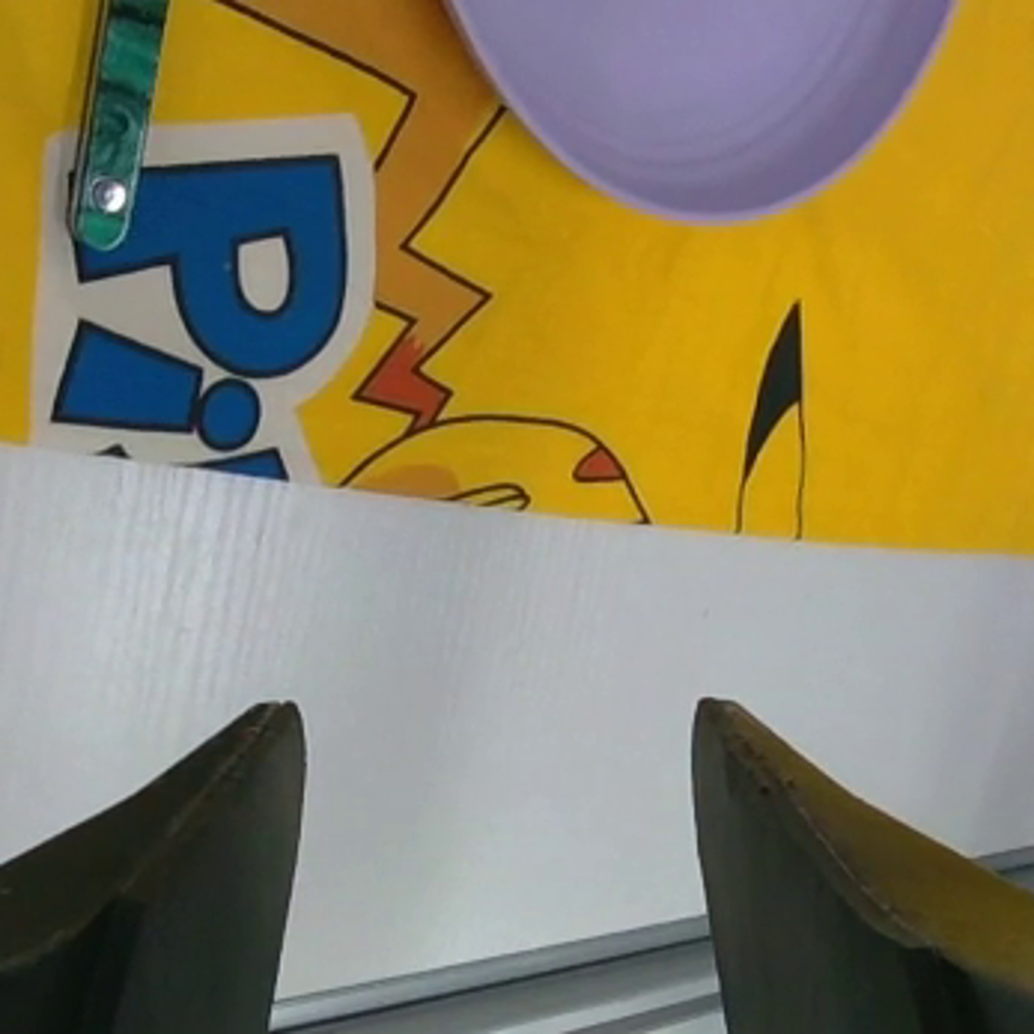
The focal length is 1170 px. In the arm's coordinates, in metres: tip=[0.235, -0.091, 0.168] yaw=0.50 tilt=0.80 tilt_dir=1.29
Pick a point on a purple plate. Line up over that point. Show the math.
Purple plate: pixel (704, 28)
Where the gripper would land: (105, 481)
Gap right in the image ≈ 0.176 m
Gap up in the image ≈ 0.103 m
Image right, in the arm's axes = (cos(yaw), sin(yaw)) = (cos(0.50), sin(0.50)) = (0.878, 0.479)
Image up, in the arm's axes = (-sin(yaw), cos(yaw)) = (-0.479, 0.878)
Move = gap right · image right + gap up · image up = 0.176 · (0.878, 0.479) + 0.103 · (-0.479, 0.878) = (0.105, 0.175) m
New position = tip + move = (0.235, -0.091) + (0.105, 0.175) = (0.340, 0.084) m
Distance to move = √(0.105² + 0.175²) = 0.204 m
Lined up to begin with (within 0.02 m)? 0.204 ≥ 0.02, so no
